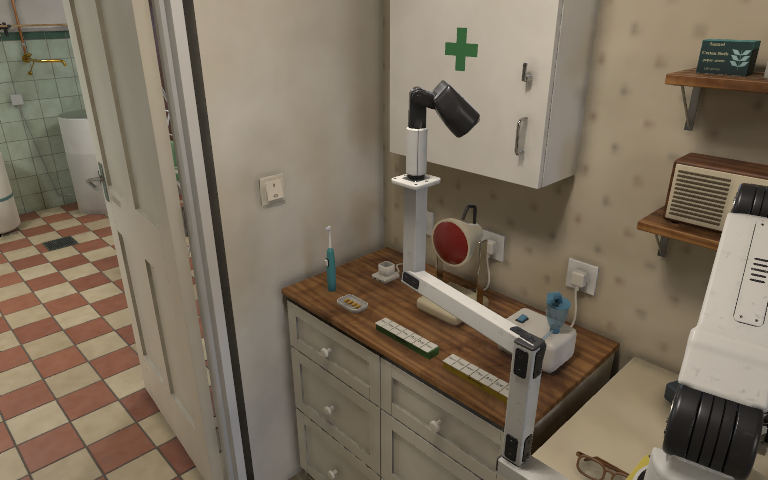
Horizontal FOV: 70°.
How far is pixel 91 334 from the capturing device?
9.658 feet

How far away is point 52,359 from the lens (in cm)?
273.8

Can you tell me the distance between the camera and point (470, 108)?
80.9 centimetres

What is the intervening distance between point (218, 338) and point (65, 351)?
1.638m

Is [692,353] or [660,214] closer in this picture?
[692,353]

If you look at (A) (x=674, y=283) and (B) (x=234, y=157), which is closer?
(A) (x=674, y=283)

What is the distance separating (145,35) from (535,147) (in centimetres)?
99.3

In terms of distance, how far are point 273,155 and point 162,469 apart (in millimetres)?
1327

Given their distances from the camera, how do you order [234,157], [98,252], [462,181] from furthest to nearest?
[98,252], [462,181], [234,157]

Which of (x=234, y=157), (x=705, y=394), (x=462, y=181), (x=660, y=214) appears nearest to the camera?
(x=705, y=394)

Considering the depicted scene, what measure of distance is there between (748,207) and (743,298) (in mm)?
139

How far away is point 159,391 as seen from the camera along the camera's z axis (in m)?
2.280

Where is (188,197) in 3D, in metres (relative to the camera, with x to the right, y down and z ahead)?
(-0.528, -0.115, 1.486)

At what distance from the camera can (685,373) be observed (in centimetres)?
65.8

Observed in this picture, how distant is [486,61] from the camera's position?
130.0 cm

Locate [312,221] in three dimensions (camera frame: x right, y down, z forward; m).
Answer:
(-0.230, -0.060, 1.771)

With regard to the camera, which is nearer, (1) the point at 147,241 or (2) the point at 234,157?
(2) the point at 234,157

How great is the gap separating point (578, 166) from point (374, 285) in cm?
71.3

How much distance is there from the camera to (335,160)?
1.766 m

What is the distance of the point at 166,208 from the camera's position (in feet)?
5.037

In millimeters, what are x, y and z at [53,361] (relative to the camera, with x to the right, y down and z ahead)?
(-1636, 602, 2722)

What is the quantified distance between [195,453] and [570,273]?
149.9cm

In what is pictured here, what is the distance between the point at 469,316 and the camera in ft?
2.702
